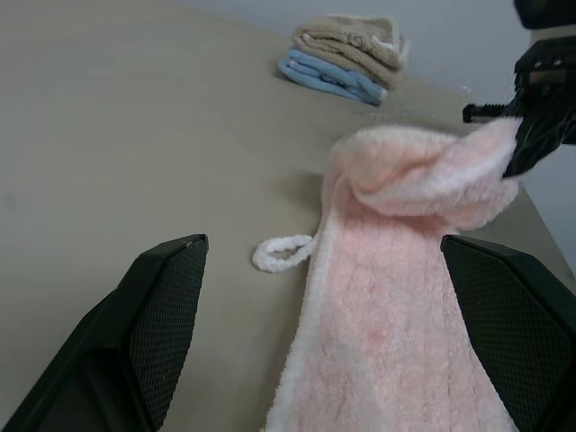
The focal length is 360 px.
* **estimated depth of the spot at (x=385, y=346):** 18.9 cm
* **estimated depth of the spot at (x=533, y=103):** 22.6 cm
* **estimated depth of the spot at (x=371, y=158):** 23.3 cm
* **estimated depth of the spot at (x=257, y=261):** 21.5 cm
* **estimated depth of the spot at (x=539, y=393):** 6.3 cm
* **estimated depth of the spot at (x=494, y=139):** 21.5 cm
